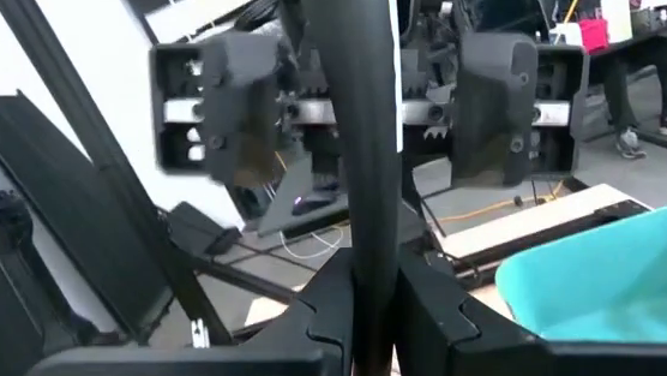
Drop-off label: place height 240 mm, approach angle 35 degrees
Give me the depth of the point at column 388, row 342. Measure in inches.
Approximately 3.5 inches
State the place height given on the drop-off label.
240 mm
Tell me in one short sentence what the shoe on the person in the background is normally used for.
It is worn to protect and support the foot while walking.
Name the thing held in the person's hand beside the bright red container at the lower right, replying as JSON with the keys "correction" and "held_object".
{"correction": "There is no bright red container at the lower right; the one there is turquoise, and no hand is visible beside it.", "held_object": null}
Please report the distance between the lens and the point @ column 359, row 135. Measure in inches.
Approximately 2.7 inches
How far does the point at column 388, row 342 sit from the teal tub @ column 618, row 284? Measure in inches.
Approximately 20.6 inches
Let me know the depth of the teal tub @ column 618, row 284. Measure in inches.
Approximately 18.7 inches
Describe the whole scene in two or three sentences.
A dark pole runs down the middle of the view, with black gripper parts at the bottom and a pair of black mechanical parts on either side near the top. Behind them is a cluttered indoor workspace with a grey floor, black frames and loose cables. Part of a person's legs can be seen at the upper right.
